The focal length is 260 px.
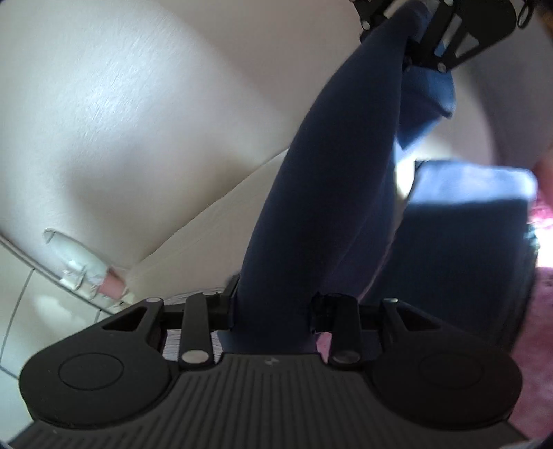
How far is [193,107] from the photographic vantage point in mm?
607

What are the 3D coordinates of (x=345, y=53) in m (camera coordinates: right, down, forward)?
(0.173, -0.402, 0.494)

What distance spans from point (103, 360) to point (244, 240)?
24.77 inches

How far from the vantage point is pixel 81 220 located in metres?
0.948

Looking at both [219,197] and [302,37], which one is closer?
[302,37]

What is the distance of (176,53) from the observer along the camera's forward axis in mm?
493

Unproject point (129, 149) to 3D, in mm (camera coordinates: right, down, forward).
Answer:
(-446, -230, 691)

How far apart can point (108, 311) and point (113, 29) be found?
5.985 ft

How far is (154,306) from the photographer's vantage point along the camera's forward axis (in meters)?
0.085

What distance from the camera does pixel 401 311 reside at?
0.081 meters

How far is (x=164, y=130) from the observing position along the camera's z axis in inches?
25.68

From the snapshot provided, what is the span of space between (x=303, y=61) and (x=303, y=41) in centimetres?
5.2

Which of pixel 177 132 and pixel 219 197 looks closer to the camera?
pixel 177 132

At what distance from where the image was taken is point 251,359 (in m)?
0.061

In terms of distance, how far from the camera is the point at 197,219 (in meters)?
0.776

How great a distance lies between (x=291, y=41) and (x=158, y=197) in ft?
2.147

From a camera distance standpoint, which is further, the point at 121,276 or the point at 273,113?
the point at 121,276

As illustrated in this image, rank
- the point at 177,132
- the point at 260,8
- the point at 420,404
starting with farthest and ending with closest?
1. the point at 177,132
2. the point at 260,8
3. the point at 420,404

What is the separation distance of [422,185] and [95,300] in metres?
1.936

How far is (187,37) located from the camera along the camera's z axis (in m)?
0.466

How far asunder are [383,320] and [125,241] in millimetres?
1189

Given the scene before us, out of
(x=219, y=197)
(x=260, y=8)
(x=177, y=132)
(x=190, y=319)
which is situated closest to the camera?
(x=190, y=319)

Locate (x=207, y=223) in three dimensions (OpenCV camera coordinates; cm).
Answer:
(-18.6, 0.1, 72.7)
